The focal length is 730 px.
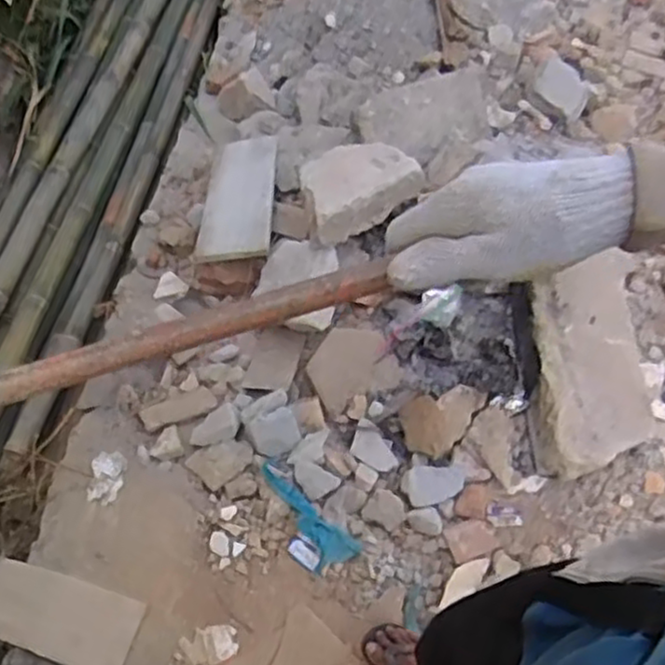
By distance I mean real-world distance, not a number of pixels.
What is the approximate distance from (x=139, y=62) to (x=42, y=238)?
0.822 meters

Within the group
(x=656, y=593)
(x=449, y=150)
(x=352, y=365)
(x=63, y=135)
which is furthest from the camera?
(x=63, y=135)

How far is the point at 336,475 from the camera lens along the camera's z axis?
1.526 m

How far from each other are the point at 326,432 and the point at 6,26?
5.352 feet

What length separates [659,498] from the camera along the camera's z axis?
157.4cm

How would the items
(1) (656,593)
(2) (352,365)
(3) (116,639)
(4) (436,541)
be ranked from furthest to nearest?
(2) (352,365)
(4) (436,541)
(3) (116,639)
(1) (656,593)

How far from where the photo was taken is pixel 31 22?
2.325m

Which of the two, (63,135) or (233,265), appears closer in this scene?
(233,265)

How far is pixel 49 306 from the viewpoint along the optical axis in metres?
1.935

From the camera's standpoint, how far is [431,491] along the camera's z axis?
152.6 cm

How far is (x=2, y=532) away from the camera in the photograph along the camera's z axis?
5.543ft

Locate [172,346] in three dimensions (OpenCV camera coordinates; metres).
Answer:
(-0.101, 0.009, 0.446)

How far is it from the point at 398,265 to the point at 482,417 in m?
1.184

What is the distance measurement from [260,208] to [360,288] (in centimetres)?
136.6

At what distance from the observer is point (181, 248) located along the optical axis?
6.163 feet

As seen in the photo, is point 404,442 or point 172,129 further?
point 172,129

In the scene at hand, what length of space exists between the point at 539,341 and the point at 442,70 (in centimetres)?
83.6

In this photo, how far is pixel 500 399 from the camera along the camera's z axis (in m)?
1.605

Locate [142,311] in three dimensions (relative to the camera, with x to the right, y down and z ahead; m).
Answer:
(-0.475, -0.049, 1.773)

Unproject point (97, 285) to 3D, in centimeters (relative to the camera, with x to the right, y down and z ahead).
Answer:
(-66.3, -12.9, 199.9)

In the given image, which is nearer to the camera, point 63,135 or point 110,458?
point 110,458

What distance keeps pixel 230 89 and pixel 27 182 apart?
0.670m

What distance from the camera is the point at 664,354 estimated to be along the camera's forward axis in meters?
1.740
